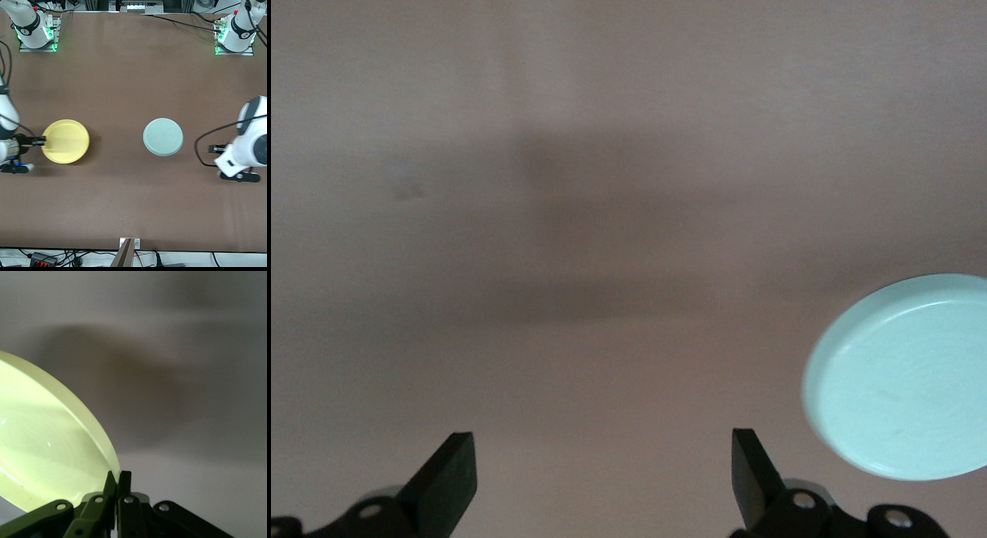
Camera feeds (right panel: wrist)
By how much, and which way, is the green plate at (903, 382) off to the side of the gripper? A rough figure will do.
Right by 21 centimeters

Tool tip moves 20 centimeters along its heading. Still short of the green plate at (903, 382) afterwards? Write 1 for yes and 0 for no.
0

